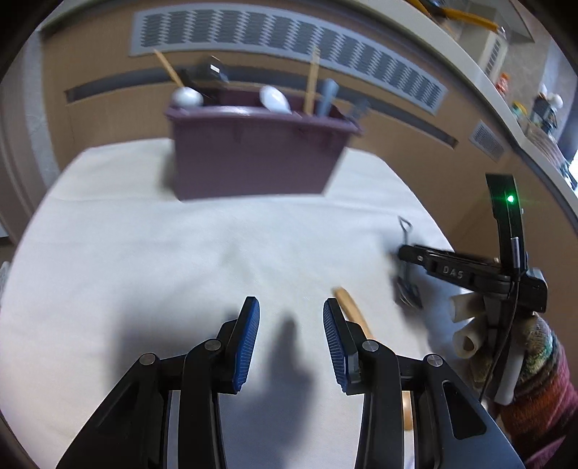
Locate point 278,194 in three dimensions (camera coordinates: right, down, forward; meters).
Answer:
(-0.013, -0.056, 0.252)

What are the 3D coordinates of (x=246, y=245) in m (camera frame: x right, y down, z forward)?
(-0.039, 0.002, 0.198)

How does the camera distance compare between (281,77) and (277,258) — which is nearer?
(277,258)

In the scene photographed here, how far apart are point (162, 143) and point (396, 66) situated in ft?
1.395

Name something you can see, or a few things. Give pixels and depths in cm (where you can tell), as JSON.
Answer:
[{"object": "wooden spoon", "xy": [349, 307], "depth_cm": 18.1}, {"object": "knitted sleeve", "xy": [535, 379]}, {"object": "purple caddy", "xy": [257, 155], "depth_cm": 19.7}, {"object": "grey vent grille", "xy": [289, 47]}]

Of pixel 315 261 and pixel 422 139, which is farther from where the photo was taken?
pixel 422 139

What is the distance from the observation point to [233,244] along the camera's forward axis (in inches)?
7.69

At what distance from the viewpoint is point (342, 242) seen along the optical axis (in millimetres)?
231

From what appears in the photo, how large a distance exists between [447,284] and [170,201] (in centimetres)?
35.0

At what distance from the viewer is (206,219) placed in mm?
206

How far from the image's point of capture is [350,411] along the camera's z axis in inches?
4.92

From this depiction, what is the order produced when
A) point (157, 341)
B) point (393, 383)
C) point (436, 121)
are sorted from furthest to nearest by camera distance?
point (436, 121), point (157, 341), point (393, 383)

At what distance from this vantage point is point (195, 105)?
0.140 meters

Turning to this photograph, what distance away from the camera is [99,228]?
0.162 m

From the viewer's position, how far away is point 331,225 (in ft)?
0.804

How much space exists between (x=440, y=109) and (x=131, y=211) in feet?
1.956

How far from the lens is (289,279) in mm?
187

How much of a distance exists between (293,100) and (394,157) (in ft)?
1.063
